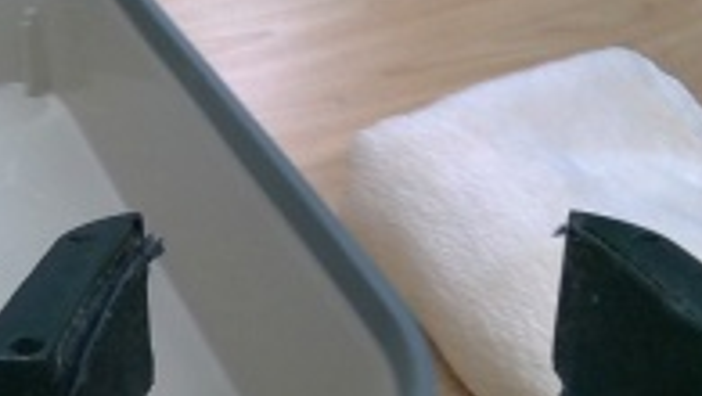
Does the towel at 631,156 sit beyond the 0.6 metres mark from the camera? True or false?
false

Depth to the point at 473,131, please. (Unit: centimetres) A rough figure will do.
Roughly 28 centimetres.

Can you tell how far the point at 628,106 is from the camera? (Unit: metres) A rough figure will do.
Somewhere near 0.33 metres.

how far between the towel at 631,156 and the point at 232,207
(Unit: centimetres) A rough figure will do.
17 centimetres or so.

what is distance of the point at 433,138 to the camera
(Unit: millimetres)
That's 276 millimetres.

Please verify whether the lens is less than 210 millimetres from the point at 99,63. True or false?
false

